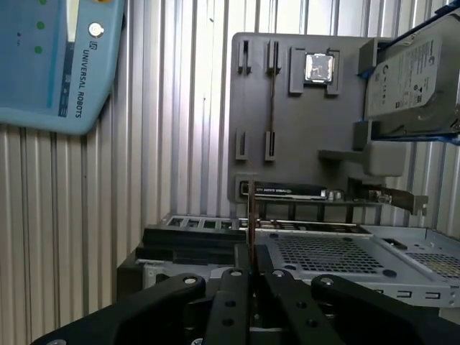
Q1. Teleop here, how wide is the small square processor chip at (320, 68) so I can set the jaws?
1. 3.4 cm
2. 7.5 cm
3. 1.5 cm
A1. 1

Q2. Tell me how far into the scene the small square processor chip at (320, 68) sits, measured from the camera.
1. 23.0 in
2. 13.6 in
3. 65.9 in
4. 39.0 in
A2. 2

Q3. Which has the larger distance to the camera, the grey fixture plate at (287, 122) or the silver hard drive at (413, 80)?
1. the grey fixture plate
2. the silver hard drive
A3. 1

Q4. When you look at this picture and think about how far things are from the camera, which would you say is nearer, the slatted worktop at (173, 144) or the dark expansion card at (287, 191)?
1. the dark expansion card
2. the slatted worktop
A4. 1

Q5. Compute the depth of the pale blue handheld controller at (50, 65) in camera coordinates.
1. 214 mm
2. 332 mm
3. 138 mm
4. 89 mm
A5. 2

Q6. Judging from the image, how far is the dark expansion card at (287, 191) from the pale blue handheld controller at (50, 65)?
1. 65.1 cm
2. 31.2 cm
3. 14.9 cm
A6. 2

